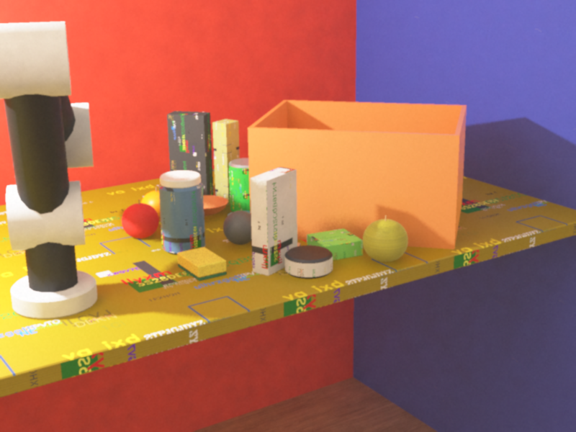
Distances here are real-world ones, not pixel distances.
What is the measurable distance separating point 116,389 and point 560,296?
1.129 meters

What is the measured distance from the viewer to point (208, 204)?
1.968 m

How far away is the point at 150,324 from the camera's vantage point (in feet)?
4.555

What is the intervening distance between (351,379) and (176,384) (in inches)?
23.69

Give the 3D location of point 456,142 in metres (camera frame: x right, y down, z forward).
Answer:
(0.308, -0.133, 1.632)

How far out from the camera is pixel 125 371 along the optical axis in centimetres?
230.8

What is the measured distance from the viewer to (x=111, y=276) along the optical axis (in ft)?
5.192

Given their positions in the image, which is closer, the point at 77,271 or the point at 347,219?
the point at 77,271

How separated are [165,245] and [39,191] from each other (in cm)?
37.6

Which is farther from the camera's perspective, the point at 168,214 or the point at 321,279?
the point at 168,214

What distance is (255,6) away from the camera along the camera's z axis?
225.2cm

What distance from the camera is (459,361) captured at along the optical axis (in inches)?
91.61

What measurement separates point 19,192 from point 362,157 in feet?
2.094

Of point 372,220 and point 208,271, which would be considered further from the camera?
point 372,220

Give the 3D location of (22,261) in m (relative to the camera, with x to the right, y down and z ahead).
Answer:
(-0.493, 0.085, 1.662)

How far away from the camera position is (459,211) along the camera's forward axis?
186.5 centimetres

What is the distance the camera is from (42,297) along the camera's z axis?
1.406 meters
